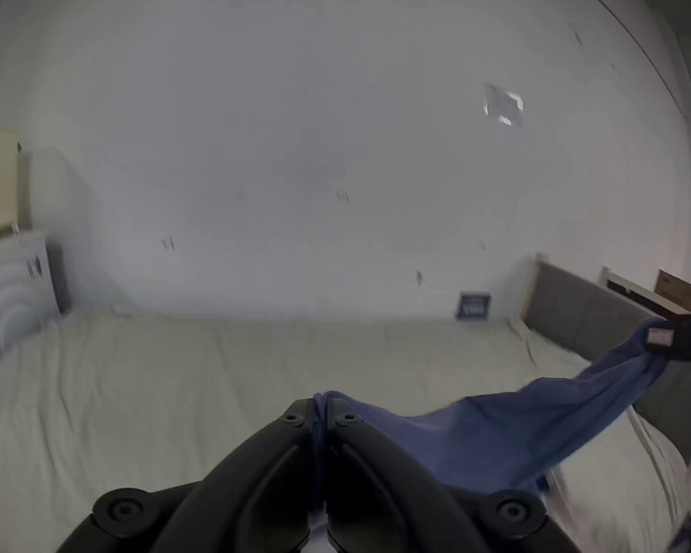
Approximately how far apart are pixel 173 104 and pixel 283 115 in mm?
406

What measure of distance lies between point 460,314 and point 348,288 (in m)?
0.51

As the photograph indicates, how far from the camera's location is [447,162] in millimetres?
928

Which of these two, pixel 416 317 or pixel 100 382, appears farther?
pixel 416 317

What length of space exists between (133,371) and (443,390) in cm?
77.0

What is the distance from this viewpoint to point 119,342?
587mm

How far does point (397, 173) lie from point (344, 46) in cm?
51.0

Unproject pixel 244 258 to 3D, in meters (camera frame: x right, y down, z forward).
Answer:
(-0.358, -0.066, 0.912)

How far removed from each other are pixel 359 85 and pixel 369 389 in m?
0.94

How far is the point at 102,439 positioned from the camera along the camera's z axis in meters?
0.30

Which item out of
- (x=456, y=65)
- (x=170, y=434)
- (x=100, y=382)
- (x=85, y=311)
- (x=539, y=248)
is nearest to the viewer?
(x=170, y=434)

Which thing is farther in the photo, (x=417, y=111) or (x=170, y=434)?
(x=417, y=111)

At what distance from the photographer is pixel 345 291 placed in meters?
1.01

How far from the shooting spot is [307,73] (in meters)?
0.75

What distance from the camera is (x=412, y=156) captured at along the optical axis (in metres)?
0.90

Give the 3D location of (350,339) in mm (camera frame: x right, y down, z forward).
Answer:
(16, 191, 812)

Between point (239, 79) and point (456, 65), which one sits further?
point (456, 65)

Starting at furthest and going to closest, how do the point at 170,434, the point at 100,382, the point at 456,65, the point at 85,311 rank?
the point at 456,65 → the point at 85,311 → the point at 100,382 → the point at 170,434

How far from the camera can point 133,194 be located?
761mm

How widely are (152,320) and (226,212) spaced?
0.45m

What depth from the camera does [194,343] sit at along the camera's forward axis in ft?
2.19

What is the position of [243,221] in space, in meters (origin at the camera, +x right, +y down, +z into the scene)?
(-0.348, -0.191, 0.875)

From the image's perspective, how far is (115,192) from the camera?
73.9 cm
